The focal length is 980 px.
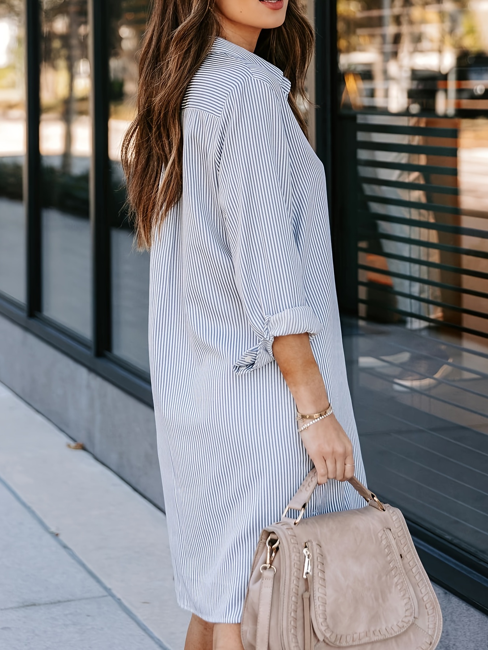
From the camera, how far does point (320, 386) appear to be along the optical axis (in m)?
1.94

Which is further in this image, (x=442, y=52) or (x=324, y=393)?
(x=442, y=52)

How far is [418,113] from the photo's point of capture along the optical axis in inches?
119

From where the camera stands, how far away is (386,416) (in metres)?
3.39

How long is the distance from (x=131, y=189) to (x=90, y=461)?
3258 millimetres

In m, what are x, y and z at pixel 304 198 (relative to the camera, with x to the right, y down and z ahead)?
(0.12, -0.25, 1.95)

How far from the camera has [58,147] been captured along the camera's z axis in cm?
606

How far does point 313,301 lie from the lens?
2010mm

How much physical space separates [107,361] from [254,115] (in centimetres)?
348

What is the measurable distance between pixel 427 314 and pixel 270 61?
118 centimetres

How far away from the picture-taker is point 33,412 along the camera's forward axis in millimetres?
6176

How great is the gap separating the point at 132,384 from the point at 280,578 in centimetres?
303

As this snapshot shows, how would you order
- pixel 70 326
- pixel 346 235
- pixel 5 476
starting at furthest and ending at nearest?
pixel 70 326, pixel 5 476, pixel 346 235

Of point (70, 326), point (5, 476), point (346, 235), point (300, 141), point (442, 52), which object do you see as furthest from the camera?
point (70, 326)

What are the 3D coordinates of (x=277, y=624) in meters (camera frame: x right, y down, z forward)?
(0.06, 0.56, 1.82)

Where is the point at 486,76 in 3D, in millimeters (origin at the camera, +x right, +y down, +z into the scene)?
(667, -687, 2705)

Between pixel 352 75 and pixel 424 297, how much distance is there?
781 millimetres

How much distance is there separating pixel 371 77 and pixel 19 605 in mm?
2230

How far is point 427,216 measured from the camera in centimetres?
312

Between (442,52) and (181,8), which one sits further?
(442,52)

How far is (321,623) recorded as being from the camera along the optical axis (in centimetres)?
183

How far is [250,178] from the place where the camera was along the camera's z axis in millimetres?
1852

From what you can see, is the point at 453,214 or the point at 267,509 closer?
the point at 267,509
